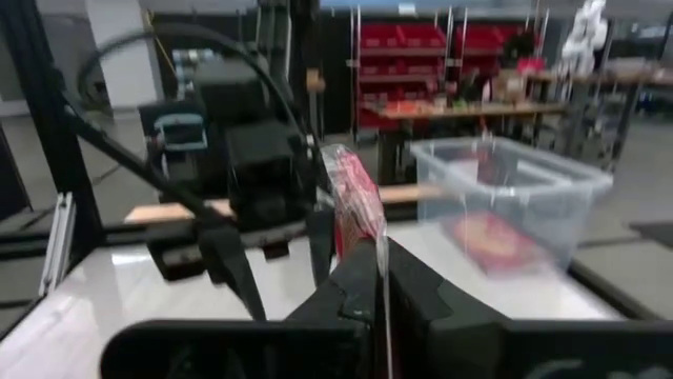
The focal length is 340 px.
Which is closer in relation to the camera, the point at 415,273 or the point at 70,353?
the point at 415,273

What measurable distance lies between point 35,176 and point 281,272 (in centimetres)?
387.1

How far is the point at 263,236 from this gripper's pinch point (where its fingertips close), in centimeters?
17.3

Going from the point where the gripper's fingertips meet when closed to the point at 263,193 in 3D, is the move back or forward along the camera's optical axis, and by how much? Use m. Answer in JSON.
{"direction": "forward", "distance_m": 0.157}

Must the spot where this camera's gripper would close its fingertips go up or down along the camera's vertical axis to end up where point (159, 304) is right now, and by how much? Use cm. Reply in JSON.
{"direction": "down", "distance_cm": 12.7}

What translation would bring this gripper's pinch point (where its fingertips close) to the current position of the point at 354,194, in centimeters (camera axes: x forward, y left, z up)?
(0.8, 0.5, 1.7)

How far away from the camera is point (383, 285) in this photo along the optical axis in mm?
86

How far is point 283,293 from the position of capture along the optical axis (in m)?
0.45

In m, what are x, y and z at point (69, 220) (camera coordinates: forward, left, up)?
(0.508, 0.405, -0.045)

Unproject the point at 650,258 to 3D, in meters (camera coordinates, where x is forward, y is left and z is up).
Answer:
(2.056, -1.908, -0.414)

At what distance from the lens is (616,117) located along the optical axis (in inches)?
131.06

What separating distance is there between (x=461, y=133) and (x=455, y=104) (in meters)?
0.28

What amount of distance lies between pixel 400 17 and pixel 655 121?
467.6cm

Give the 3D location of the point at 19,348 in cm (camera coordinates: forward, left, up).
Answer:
(36.3, 34.2, -17.0)

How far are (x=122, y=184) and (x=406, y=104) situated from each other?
2.79 m

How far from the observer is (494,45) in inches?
164.76

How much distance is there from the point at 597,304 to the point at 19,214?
358.4 cm

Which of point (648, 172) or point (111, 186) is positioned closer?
point (111, 186)

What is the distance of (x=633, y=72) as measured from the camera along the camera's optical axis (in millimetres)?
2977

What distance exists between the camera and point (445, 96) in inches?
129.41

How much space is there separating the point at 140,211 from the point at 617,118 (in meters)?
4.19

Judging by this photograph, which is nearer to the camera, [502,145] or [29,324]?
[29,324]

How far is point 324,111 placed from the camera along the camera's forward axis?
406.3 cm

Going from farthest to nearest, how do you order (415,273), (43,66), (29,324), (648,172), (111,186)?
(648,172) → (111,186) → (43,66) → (29,324) → (415,273)

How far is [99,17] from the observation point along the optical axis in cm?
431.3

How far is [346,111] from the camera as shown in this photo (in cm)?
409.0

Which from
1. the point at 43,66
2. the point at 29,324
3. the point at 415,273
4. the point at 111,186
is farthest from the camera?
the point at 111,186
